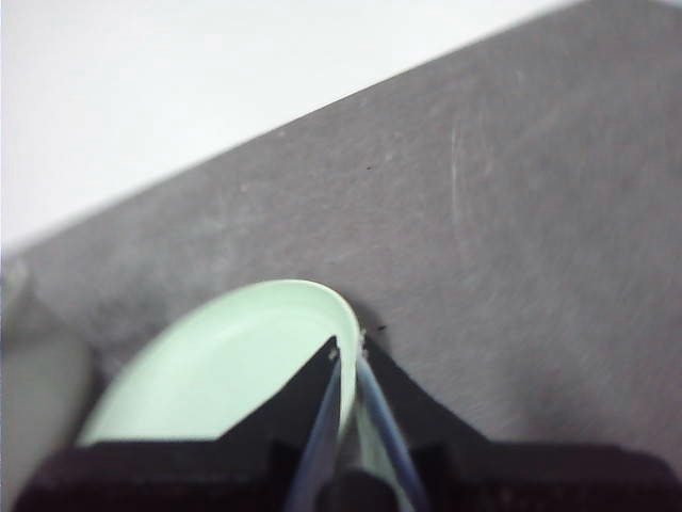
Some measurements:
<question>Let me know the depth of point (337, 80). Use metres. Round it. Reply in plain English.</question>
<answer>Looking through the camera, point (337, 80) is about 0.74 metres away.</answer>
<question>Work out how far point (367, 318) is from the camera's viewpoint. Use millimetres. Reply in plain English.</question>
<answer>The distance between the lens and point (367, 318) is 329 millimetres.</answer>
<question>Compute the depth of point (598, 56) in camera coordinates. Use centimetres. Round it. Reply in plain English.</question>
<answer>The range from the camera to point (598, 56) is 49 centimetres.</answer>
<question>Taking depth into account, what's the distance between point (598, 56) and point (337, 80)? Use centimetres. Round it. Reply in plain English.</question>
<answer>The real-world distance between point (598, 56) and point (337, 80) is approximately 38 centimetres.</answer>
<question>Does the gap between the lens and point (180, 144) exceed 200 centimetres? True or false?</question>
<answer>false</answer>
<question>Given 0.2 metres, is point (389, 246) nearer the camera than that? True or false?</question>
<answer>false</answer>
